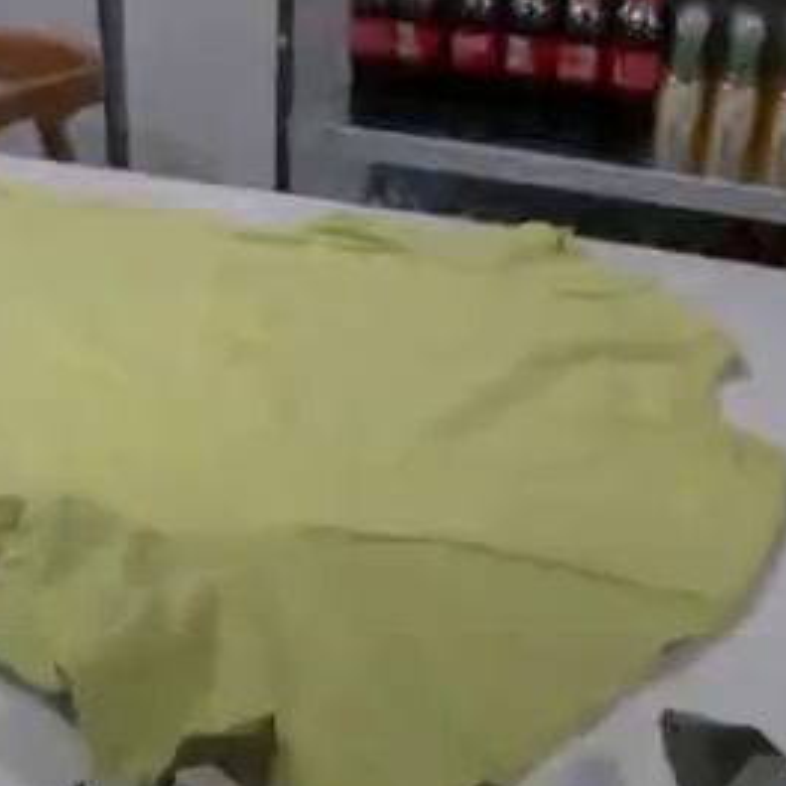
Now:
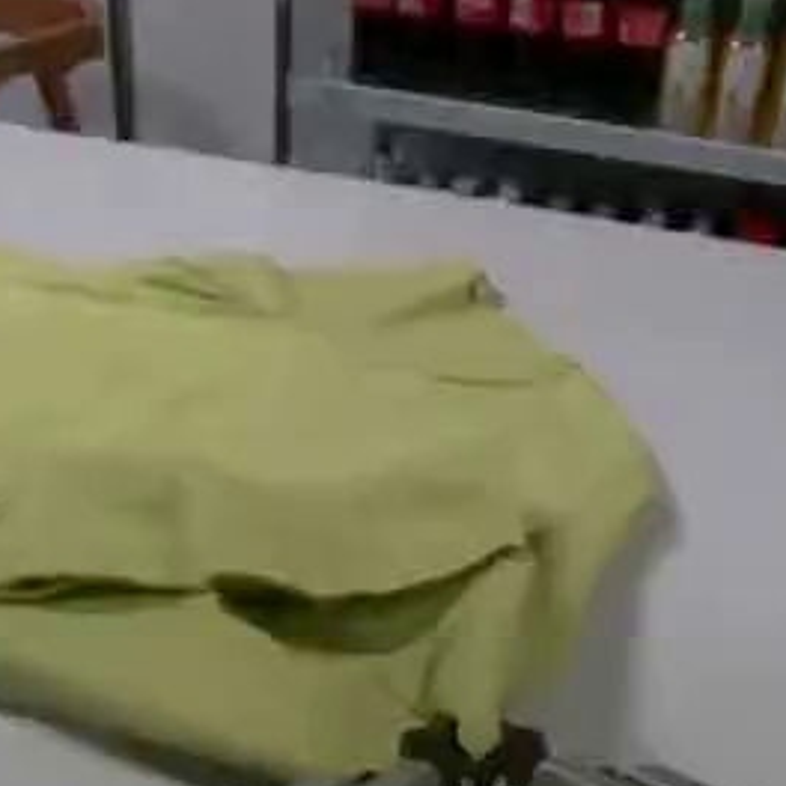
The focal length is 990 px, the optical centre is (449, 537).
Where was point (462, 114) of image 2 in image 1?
[460, 155]
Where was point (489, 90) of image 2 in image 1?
[486, 132]
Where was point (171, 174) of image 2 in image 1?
[191, 202]
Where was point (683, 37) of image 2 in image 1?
[675, 80]
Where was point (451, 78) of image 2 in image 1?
[447, 121]
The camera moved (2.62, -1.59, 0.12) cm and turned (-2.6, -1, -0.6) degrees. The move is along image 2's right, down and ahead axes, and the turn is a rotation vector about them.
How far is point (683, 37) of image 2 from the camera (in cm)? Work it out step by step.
Match in image 1: (675, 80)
Lens distortion: small
With the camera's turn undone = (675, 80) rotated by (2.6, 1, 0.6) degrees = (704, 25)
Shift in x = 704 - 683 = 21 px
Pixels from centre = 704 - 449 = 255 px
Depth = (focal length × move right - pixels from centre × move ahead) / shift = (990 × 2.62 - 255 × 0.12) / 21 = (2593.8 - 30.6) / 21 = 2563.2 / 21 = 122.1 cm
